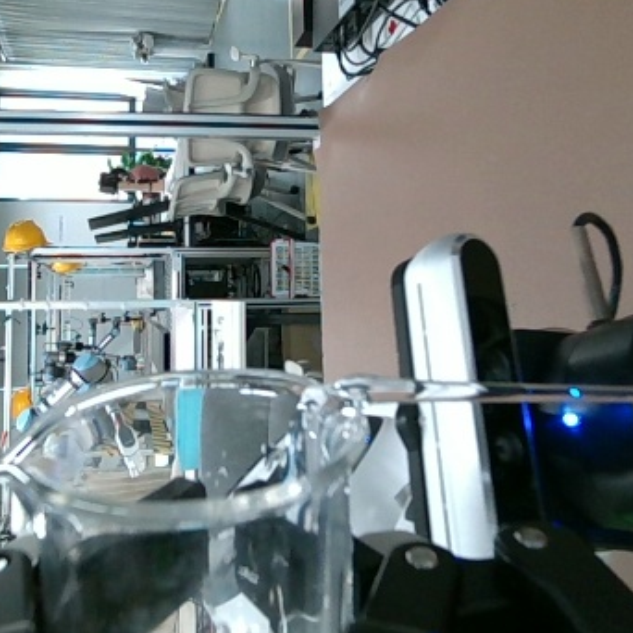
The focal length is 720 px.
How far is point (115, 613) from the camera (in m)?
0.10
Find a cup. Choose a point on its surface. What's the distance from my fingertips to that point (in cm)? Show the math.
Where the fingertips would meet: pixel (225, 487), depth ≈ 16.4 cm
Cup: pixel (237, 574), depth ≈ 10.2 cm
Ahead = object depth - fingertip depth = 10.2 - 16.4 = -6.2 cm
Right of the fingertips ≈ 0.6 cm
Down from the fingertips ≈ -1.0 cm
Straight-line distance = √(ahead² + right² + down²) = √((-6.2)² + 0.6² + (-1.0)²) = 6.3 cm
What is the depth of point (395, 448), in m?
0.23
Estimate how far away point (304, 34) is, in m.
1.34
